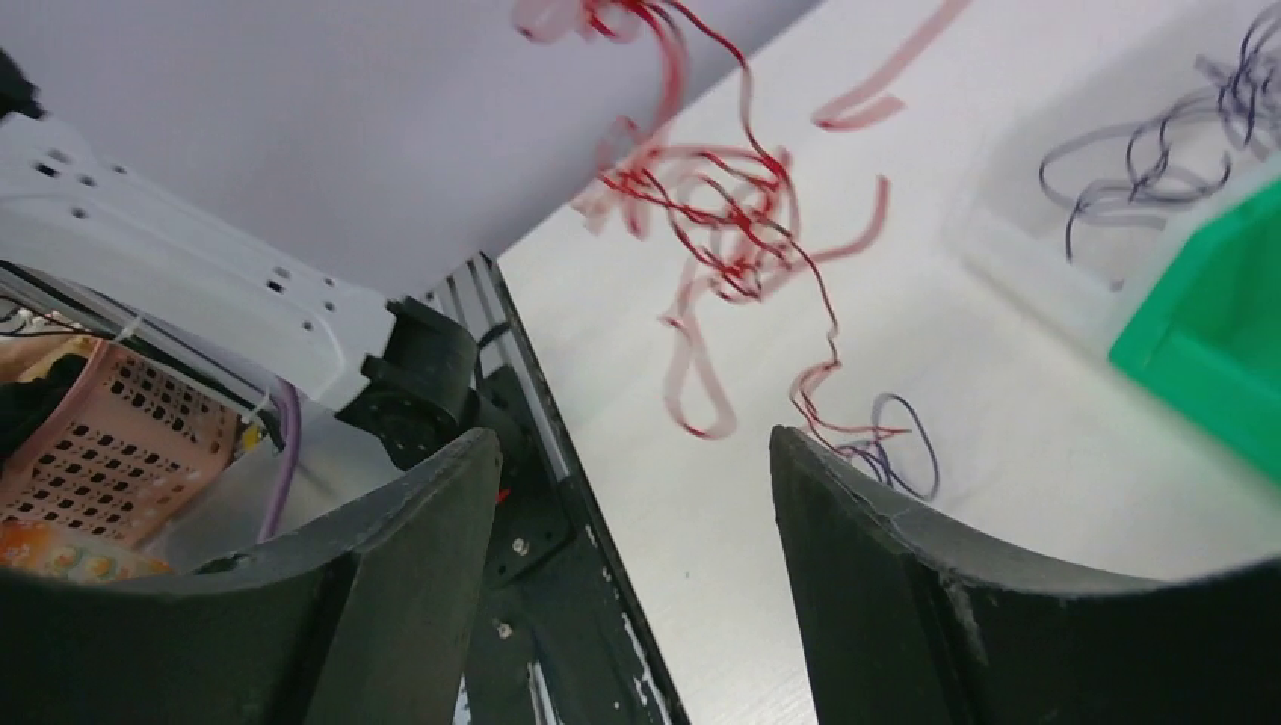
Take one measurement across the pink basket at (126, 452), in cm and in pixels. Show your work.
True size: about 16.0 cm
Edge pixels: (52, 414), (177, 508)
Apparent size = sqrt((177 - 52)^2 + (508 - 414)^2) = 156 px
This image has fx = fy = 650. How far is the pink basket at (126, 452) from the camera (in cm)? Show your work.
Distance from the camera = focal length * true size / apparent size = 650 * 16.0 / 156 = 66.7 cm
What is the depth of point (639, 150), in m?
0.676
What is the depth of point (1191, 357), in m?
0.263
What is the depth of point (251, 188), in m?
0.616
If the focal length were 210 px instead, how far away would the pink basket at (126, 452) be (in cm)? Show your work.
Distance from the camera = focal length * true size / apparent size = 210 * 16.0 / 156 = 21.5 cm
